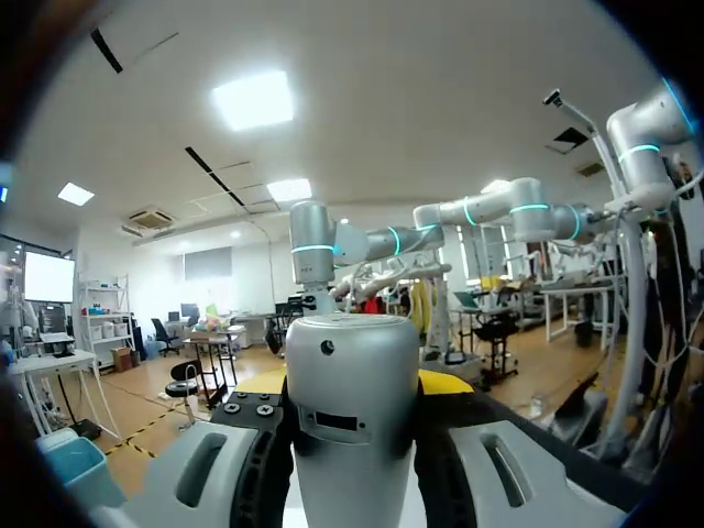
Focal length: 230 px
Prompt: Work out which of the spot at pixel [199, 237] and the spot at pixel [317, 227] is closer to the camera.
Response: The spot at pixel [317, 227]

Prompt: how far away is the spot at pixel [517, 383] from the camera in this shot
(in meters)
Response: 1.64 metres

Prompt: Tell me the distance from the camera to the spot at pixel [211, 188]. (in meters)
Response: 2.63 metres

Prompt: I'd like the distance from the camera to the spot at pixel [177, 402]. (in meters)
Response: 1.69 metres

